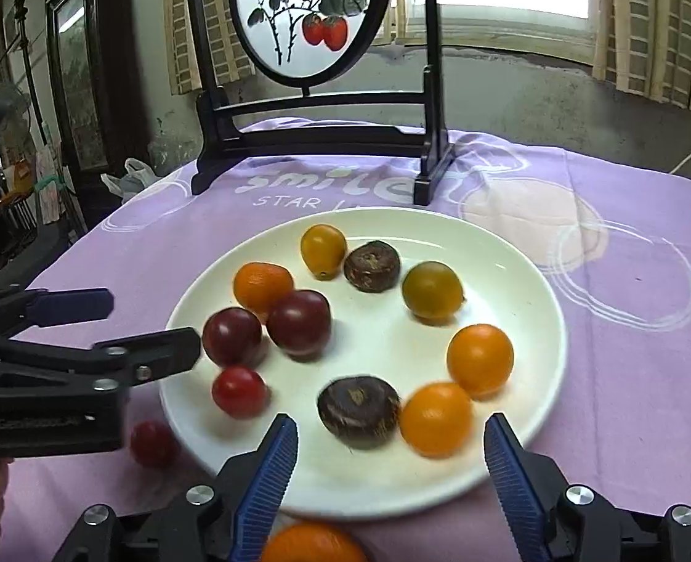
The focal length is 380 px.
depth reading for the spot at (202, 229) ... 0.418 m.
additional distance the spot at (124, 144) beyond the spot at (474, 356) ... 1.171 m.
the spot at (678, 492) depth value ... 0.120 m.
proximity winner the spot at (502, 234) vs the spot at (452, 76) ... The spot at (502, 234).
